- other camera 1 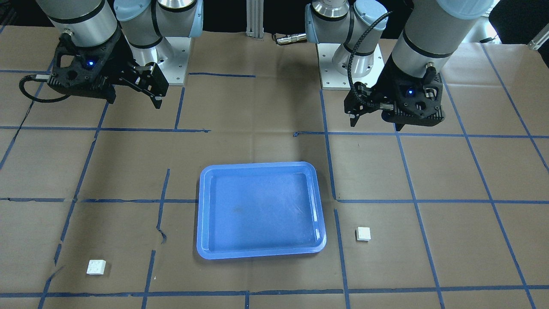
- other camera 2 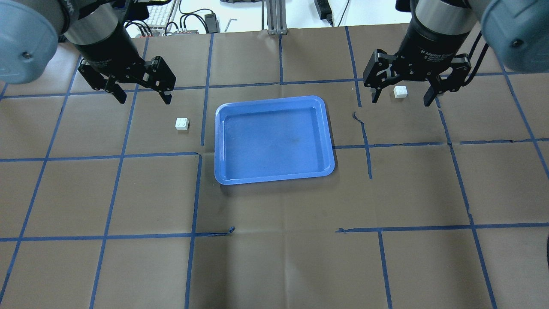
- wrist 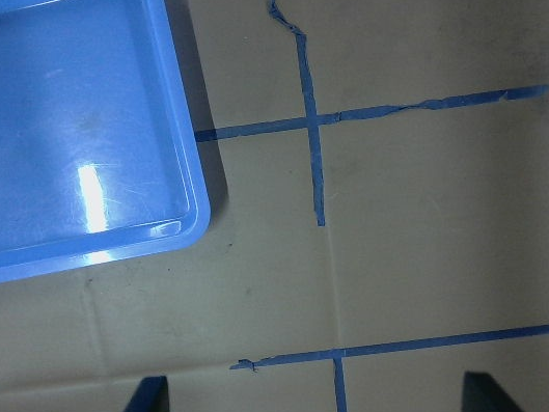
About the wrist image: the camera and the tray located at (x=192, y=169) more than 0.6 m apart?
no
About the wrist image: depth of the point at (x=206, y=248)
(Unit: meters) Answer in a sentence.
The point at (x=206, y=248) lies at roughly 0.480 m from the camera.
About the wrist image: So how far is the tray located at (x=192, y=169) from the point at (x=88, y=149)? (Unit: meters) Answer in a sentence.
The distance of the tray located at (x=192, y=169) from the point at (x=88, y=149) is about 0.108 m.
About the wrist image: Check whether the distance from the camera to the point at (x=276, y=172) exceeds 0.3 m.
yes
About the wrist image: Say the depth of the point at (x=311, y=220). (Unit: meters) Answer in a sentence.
The z-distance from the camera to the point at (x=311, y=220) is 0.472 m.
